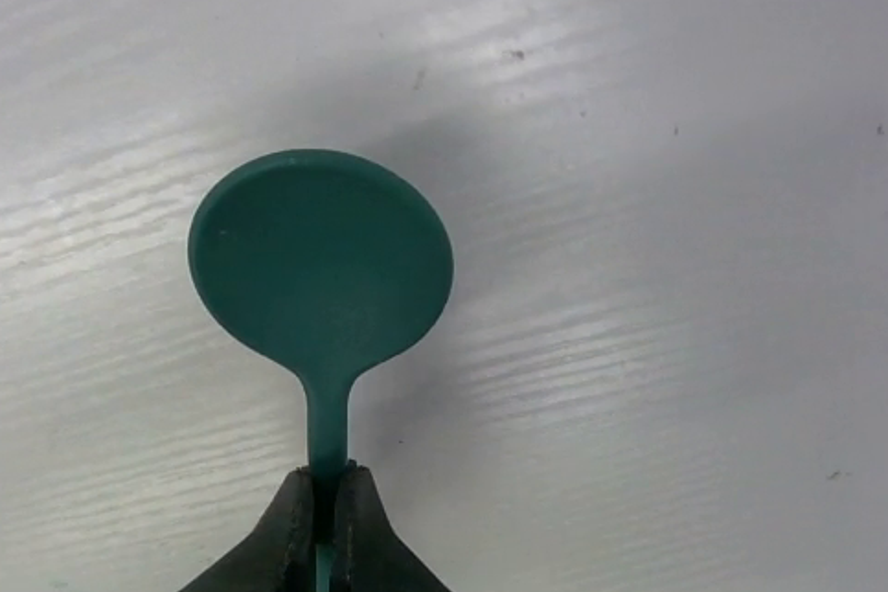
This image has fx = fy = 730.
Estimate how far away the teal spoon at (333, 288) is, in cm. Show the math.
Actual size ≈ 3.9 cm
Opposite edges: (249, 345), (438, 219)
Size in pixels = √((438 - 249)² + (345 - 219)²) = 227 px
Distance from the camera = focal length × actual size / size in pixels = 730 × 3.9 / 227 = 12.5 cm
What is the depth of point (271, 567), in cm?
9.2
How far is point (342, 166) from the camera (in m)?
0.111
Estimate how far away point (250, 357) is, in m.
0.164
